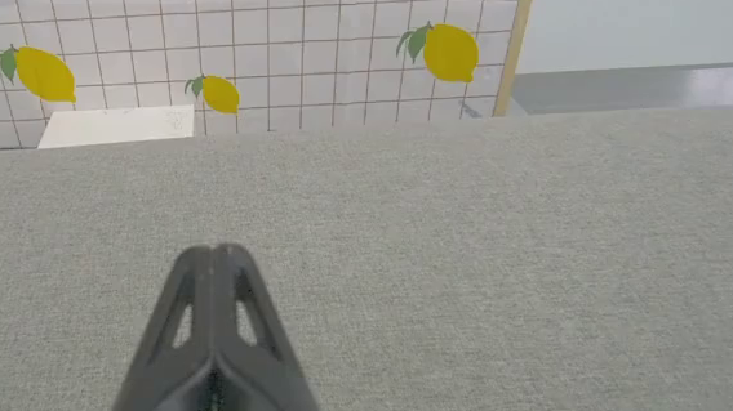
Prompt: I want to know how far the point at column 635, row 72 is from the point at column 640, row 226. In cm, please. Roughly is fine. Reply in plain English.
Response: The distance from the point at column 635, row 72 to the point at column 640, row 226 is 99 cm.

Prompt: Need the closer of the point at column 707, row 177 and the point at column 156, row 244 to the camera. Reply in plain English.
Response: In this photo, of the point at column 707, row 177 and the point at column 156, row 244, the one closer to the camera is the point at column 156, row 244.

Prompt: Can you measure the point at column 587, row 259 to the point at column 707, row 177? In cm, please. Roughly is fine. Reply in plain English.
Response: A straight line from the point at column 587, row 259 to the point at column 707, row 177 would be 12 cm long.

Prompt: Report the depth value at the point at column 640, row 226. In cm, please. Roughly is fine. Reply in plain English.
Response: From the lens, the point at column 640, row 226 is about 37 cm away.

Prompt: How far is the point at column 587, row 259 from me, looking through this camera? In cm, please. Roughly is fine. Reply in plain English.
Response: From where the picture was taken, the point at column 587, row 259 is about 35 cm away.

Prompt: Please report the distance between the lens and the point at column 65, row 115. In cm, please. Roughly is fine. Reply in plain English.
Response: In this image, the depth of the point at column 65, row 115 is roughly 89 cm.

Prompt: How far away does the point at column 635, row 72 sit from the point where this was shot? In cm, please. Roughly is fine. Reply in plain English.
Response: The point at column 635, row 72 has a depth from the camera of 128 cm.

